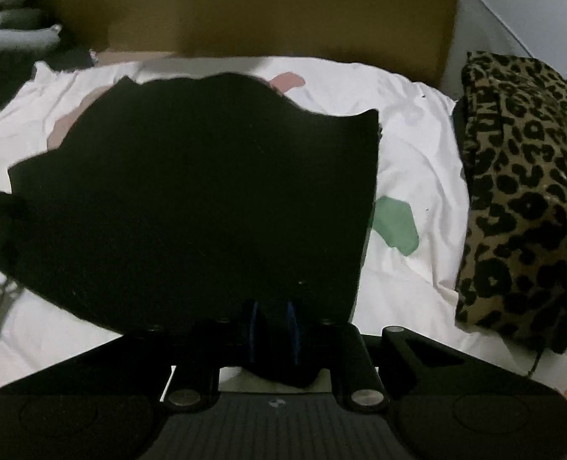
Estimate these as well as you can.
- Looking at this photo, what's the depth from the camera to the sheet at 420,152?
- around 0.262 m
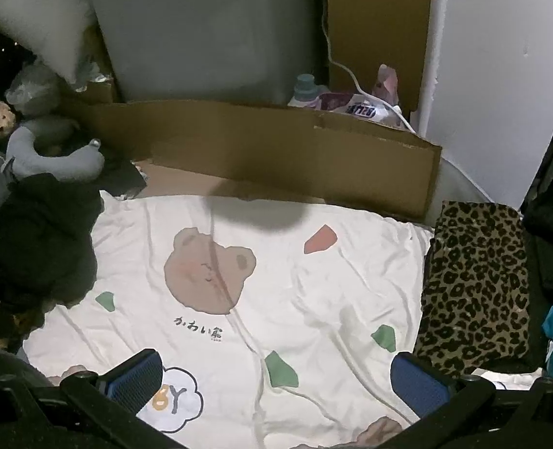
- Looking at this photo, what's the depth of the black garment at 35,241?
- around 0.675 m
